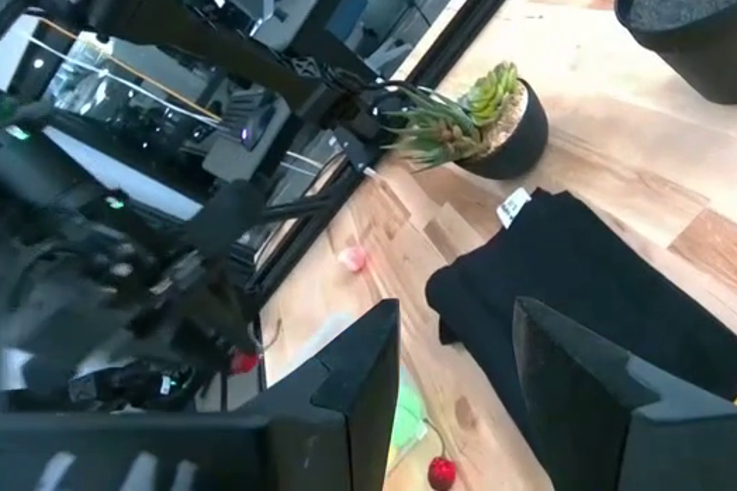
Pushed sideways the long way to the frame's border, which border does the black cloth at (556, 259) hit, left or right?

Left.

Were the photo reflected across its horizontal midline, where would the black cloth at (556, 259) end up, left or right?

Right.

